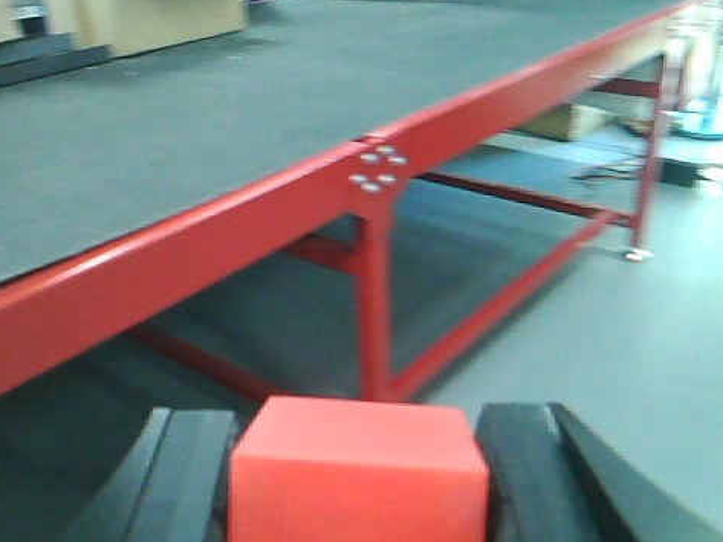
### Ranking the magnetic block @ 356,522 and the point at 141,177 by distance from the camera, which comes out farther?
The point at 141,177

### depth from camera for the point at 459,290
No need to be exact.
2.2 metres

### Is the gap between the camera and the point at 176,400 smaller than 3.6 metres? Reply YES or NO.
YES

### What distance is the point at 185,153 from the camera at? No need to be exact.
1.1 metres

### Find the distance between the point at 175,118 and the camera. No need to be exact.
1.3 metres

